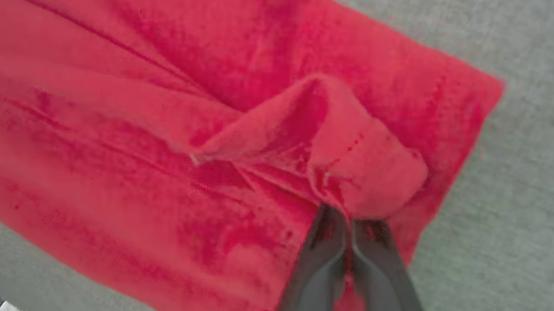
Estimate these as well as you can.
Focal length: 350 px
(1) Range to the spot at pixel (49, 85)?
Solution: 132 mm
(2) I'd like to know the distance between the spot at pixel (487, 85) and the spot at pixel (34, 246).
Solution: 183 mm
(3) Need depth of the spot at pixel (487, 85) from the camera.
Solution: 94 mm
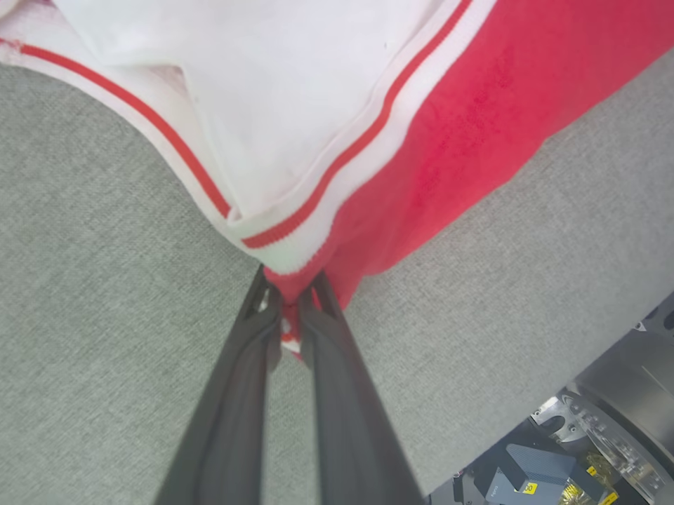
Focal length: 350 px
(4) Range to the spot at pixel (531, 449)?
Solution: 456 mm
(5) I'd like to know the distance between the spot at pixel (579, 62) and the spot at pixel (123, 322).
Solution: 207 mm
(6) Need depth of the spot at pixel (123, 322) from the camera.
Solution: 131 mm
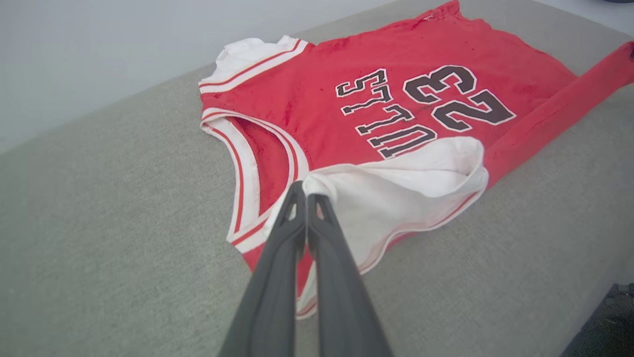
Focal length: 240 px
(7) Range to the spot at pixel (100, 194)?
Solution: 233 mm
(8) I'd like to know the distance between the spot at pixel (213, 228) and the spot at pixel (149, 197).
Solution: 79 mm
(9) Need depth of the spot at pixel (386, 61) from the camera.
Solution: 326 mm
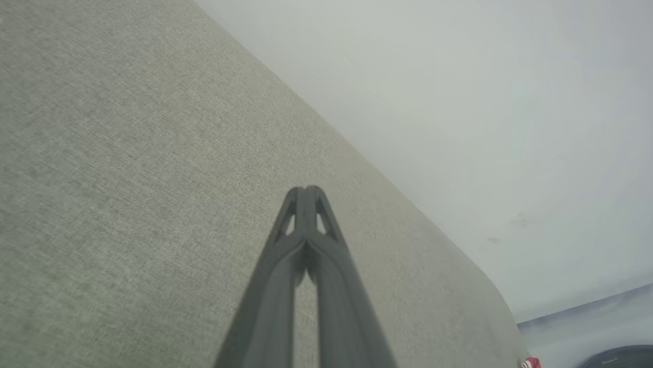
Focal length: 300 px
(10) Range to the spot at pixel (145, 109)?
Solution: 205 mm
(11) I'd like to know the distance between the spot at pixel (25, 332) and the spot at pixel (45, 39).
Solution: 178 mm
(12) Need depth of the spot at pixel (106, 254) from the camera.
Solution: 149 mm
